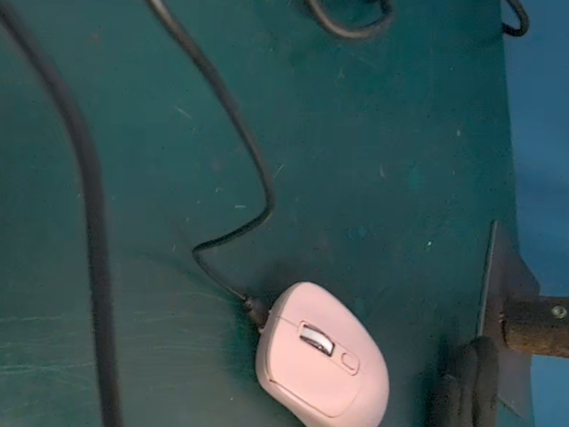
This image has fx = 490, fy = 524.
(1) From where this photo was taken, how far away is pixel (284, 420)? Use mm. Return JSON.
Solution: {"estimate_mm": 267}
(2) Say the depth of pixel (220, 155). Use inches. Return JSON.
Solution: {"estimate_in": 9.4}
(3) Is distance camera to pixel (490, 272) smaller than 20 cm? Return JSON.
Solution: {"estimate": false}
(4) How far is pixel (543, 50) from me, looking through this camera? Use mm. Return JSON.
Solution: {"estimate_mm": 594}
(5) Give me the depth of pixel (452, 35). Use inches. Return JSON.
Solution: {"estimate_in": 18.8}
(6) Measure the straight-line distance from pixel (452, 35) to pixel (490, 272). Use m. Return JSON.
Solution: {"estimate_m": 0.200}
